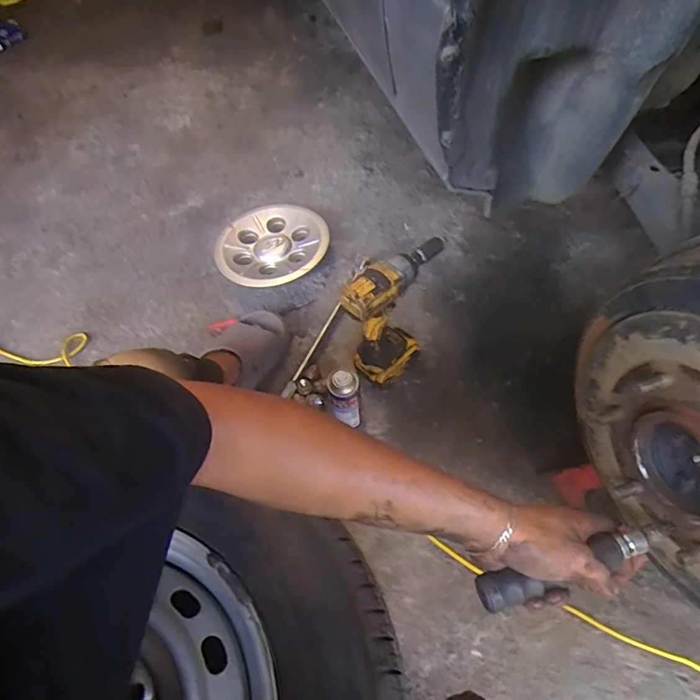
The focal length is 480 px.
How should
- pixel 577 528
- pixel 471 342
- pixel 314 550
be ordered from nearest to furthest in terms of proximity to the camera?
pixel 577 528, pixel 314 550, pixel 471 342

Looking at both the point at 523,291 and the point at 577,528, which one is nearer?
the point at 577,528

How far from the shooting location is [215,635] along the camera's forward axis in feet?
1.728

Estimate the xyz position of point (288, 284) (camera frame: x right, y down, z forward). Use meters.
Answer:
(-0.131, -0.140, 1.022)

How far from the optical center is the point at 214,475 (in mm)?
331

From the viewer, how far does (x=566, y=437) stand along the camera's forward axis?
79.4cm

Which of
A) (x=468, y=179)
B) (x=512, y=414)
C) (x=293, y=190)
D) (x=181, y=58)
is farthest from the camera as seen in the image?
(x=181, y=58)

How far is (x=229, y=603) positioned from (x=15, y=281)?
1040 millimetres

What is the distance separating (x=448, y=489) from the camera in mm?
371

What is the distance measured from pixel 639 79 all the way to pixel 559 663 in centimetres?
74.7

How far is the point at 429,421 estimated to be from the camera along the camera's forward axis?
0.853 metres

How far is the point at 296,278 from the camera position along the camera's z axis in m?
1.017

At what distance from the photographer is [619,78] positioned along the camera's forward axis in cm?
55.8

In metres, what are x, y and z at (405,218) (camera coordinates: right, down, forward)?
(0.140, -0.330, 1.197)

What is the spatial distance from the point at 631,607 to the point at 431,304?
61.2 centimetres

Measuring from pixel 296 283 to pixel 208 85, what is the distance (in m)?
1.303

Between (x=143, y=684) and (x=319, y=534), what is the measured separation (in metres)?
0.244

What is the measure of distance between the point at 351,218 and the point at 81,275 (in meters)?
0.663

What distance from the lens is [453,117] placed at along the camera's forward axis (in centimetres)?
55.7

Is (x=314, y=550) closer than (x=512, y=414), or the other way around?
(x=314, y=550)

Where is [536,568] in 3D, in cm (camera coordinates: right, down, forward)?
(14.0, 16.4, 35.9)

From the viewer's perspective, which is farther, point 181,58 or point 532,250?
point 181,58

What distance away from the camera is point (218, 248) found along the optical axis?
3.720 ft
